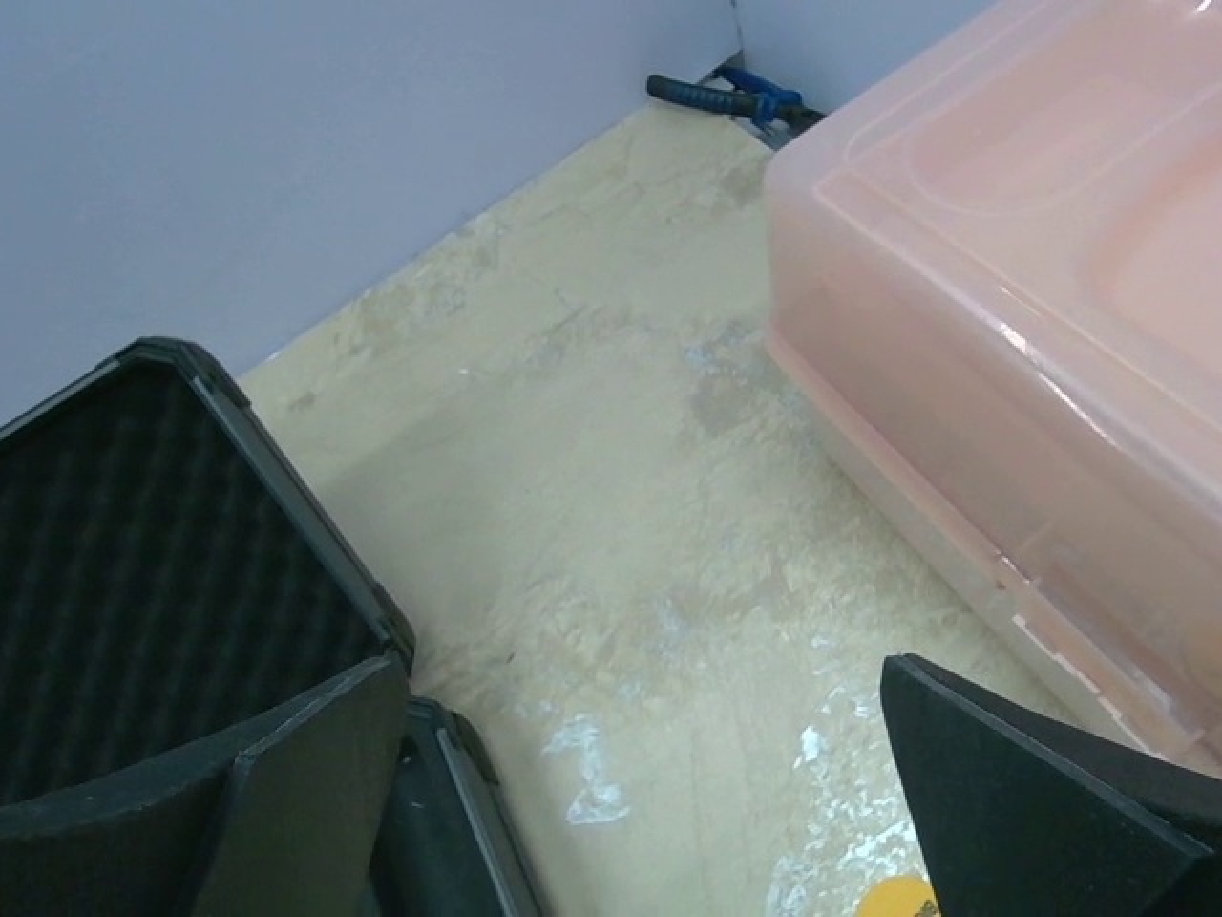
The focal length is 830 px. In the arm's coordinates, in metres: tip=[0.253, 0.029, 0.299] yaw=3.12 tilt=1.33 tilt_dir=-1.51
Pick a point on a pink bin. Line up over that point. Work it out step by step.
Pink bin: at (1110, 224)
Going straight down, the gripper lands at: (842, 879)
Error right in the picture: about 0.130 m
Error up in the picture: about 0.153 m
Picture right, in the arm's axes = (cos(yaw), sin(yaw)) = (cos(3.12), sin(3.12)) = (-1.000, 0.022)
Picture up, in the arm's axes = (-sin(yaw), cos(yaw)) = (-0.022, -1.000)
Move = error right * picture right + error up * picture up = 0.130 * (-1.000, 0.022) + 0.153 * (-0.022, -1.000) = (-0.133, -0.150) m
Goal = tip + move = (0.253, 0.029) + (-0.133, -0.150) = (0.120, -0.121) m
Length of the move = sqrt((-0.133)^2 + (-0.150)^2) = 0.200 m
Lined up already (within 0.02 m)? 0.200 >= 0.02, so no
